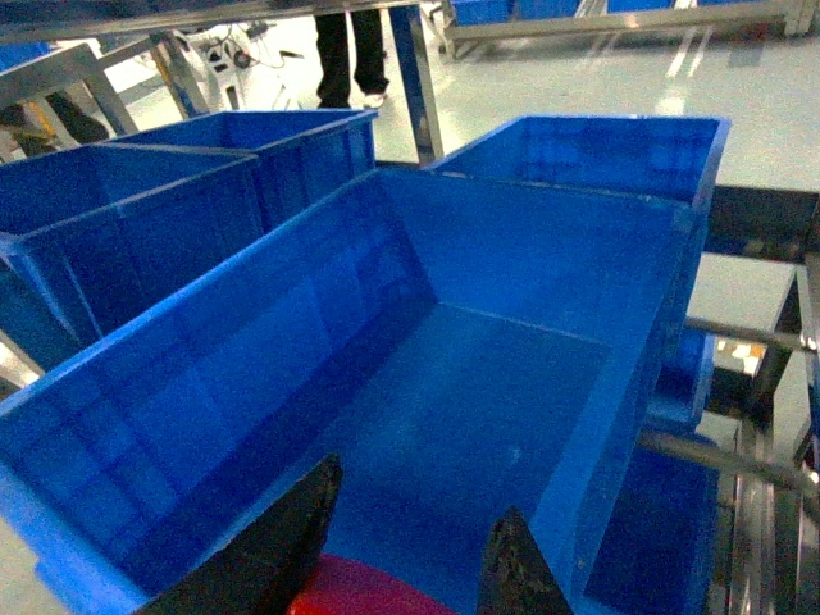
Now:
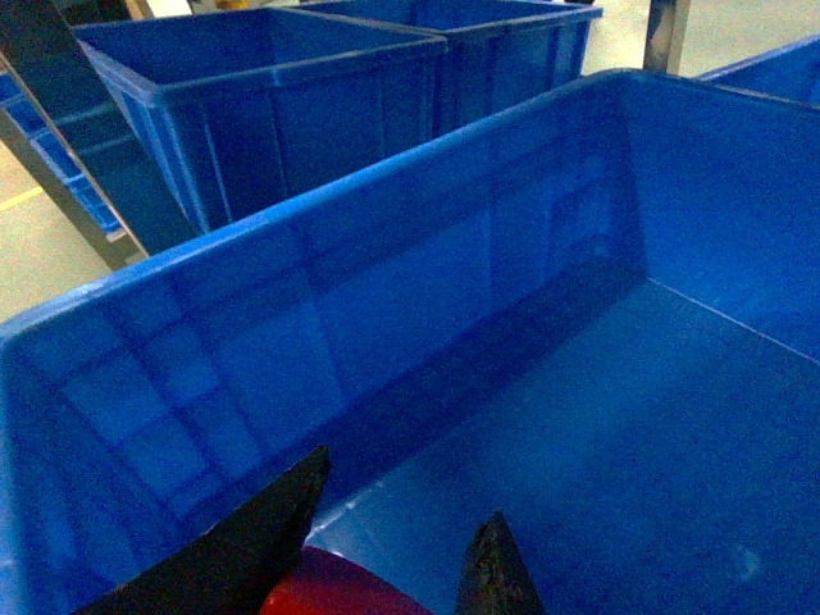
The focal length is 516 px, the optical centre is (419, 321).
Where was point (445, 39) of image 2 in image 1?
[256, 156]
